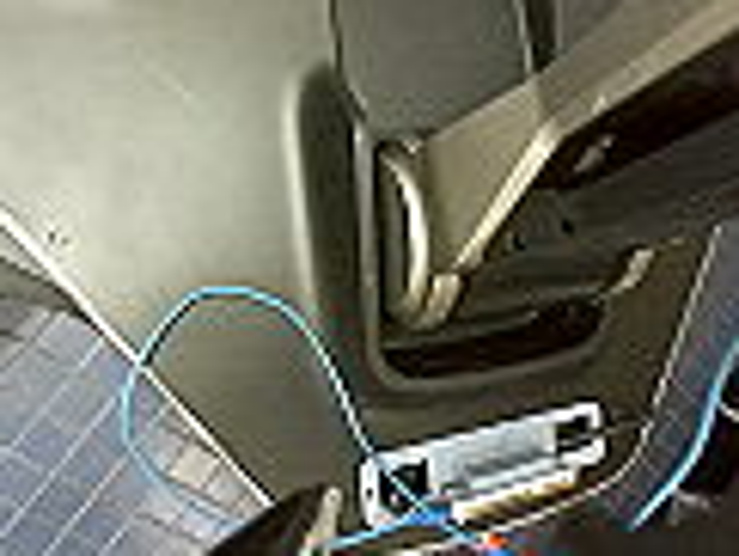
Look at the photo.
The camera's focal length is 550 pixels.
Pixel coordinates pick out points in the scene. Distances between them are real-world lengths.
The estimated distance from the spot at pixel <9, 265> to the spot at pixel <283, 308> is 16.8 cm.
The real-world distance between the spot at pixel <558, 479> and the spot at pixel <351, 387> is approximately 17.7 cm.
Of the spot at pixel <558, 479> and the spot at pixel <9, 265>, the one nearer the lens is the spot at pixel <9, 265>.
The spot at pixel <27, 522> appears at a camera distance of 62.7 cm.
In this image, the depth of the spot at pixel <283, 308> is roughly 36.0 cm.
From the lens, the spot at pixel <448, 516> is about 38.2 cm away.
